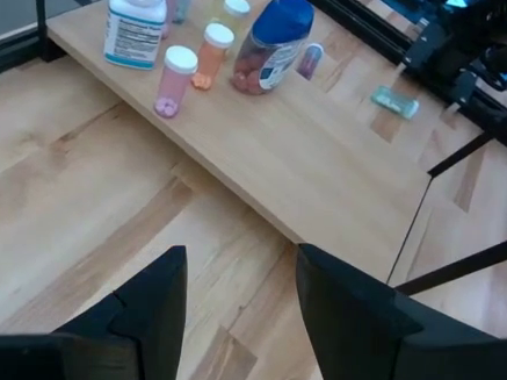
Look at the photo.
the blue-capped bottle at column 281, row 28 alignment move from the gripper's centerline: right by 2.2 in; up by 3.3 in
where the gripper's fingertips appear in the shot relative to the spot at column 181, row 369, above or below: above
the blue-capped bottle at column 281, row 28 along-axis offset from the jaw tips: 10.8 in
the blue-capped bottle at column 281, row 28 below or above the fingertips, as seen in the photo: above
